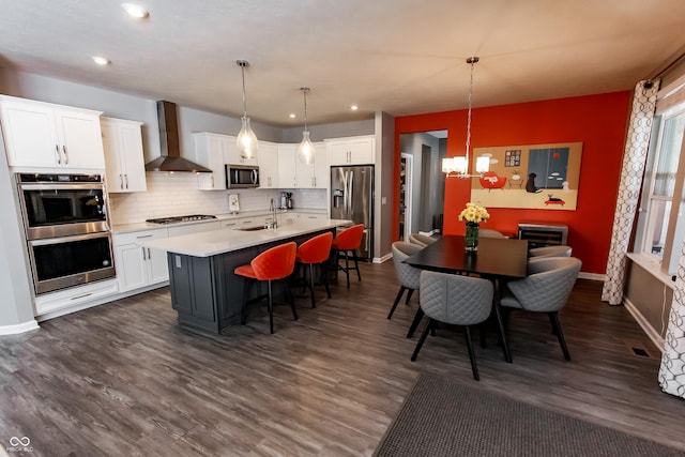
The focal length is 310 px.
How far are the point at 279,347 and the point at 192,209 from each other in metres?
3.53

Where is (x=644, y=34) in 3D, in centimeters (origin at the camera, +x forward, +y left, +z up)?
(260, -251, 161)

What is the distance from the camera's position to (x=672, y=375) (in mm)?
2188

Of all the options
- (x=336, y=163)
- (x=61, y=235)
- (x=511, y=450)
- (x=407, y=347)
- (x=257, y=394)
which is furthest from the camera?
(x=336, y=163)

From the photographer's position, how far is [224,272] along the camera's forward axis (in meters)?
3.16

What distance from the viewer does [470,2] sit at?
2131mm

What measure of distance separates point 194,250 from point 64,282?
6.66 ft

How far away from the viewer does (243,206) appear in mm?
6355

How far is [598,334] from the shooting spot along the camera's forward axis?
3.07 metres

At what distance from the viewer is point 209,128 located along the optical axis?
557 centimetres

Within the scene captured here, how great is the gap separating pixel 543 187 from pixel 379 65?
11.0 ft

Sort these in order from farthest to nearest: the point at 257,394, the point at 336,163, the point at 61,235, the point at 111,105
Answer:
the point at 336,163 > the point at 111,105 > the point at 61,235 > the point at 257,394

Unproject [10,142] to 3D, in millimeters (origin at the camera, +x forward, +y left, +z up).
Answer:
(3125, 3320, 855)

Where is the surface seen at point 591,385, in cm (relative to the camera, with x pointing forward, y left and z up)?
(231, -184, -116)

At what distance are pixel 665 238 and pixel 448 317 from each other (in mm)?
2645

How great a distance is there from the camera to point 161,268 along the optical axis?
14.7 ft

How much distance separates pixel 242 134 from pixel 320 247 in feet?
4.95

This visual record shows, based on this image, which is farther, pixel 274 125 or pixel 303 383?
pixel 274 125

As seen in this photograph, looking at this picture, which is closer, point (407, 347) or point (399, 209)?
point (407, 347)

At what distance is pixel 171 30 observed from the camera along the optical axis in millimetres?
2500

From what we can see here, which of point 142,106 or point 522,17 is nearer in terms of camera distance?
point 522,17

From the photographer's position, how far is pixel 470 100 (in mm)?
4520

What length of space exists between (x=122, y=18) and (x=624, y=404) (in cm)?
449
